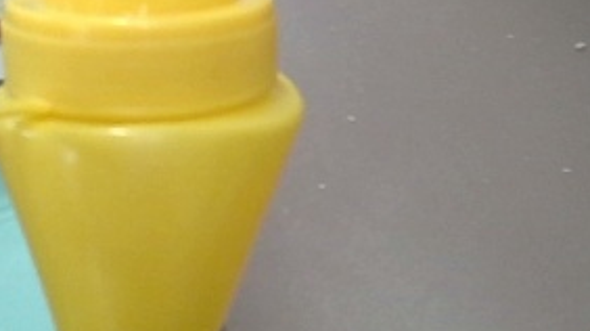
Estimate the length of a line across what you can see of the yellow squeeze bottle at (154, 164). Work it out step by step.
Real span ≈ 4.2 cm
Edge pixels: (15, 203), (298, 124)
Span in the image = √((298 - 15)² + (203 - 124)²) = 294 px
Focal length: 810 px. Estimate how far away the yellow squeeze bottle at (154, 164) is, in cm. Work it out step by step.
Distance = focal length × real span / span in the image = 810 × 4.2 / 294 = 11.6 cm
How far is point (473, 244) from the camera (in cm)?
35.2
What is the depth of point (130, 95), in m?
0.106
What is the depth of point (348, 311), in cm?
34.3
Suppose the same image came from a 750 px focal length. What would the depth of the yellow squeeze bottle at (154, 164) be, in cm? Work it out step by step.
Distance = focal length × real span / span in the image = 750 × 4.2 / 294 = 10.7 cm
